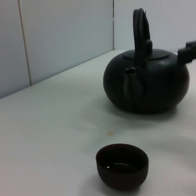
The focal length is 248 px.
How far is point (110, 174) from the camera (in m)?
0.23
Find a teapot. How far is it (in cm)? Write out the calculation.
Location: (145, 83)
Opposite edges: (120, 53), (188, 86)
Apparent size = √((188 − 120)² + (86 − 53)²) = 76 px
Real size ≈ 11.3 cm
Depth = focal length × real size / apparent size = 248 × 11.3 / 76 = 36.9 cm
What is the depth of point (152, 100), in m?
0.36
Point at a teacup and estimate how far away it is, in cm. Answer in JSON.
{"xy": [122, 165], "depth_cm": 27.1}
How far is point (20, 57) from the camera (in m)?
0.53
